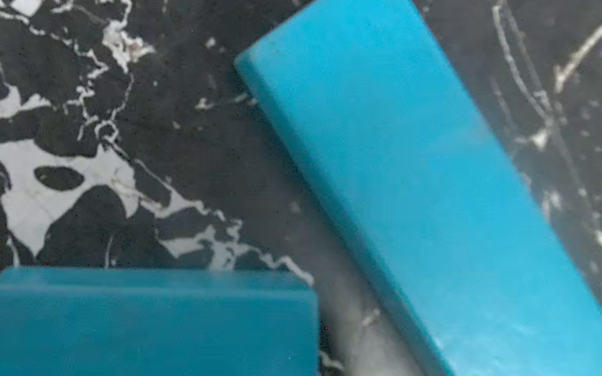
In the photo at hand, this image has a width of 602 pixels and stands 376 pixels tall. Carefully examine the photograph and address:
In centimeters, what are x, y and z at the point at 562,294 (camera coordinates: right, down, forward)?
(4.2, 1.6, 11.0)

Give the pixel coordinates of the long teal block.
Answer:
[443, 216]

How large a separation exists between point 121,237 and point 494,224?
0.067m

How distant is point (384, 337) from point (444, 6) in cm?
6.3

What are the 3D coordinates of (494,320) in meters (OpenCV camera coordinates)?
(0.031, 0.020, 0.107)

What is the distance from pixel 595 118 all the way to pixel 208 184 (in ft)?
0.258

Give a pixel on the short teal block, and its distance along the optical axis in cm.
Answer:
[151, 366], 9.1 cm

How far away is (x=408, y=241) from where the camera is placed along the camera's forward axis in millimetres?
101

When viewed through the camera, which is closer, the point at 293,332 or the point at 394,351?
the point at 293,332

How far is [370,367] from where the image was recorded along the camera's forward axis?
4.64 inches

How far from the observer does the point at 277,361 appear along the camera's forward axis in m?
0.098

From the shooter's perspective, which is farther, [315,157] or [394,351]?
[394,351]

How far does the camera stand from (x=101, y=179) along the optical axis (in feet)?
0.318

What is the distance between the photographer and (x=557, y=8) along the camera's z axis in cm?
12.2

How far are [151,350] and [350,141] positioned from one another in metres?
0.048

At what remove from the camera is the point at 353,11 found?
94mm

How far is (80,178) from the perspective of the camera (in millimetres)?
96

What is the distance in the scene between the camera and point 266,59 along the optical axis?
0.090 meters
